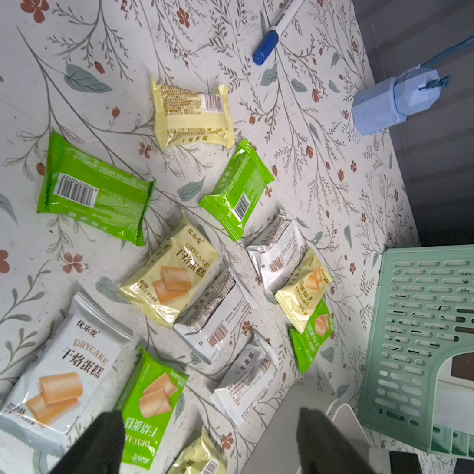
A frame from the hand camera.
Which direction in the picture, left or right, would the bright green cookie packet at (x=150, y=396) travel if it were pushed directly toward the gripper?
right

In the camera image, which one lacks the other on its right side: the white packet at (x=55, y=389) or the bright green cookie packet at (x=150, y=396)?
the bright green cookie packet

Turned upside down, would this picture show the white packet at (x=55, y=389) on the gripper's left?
no

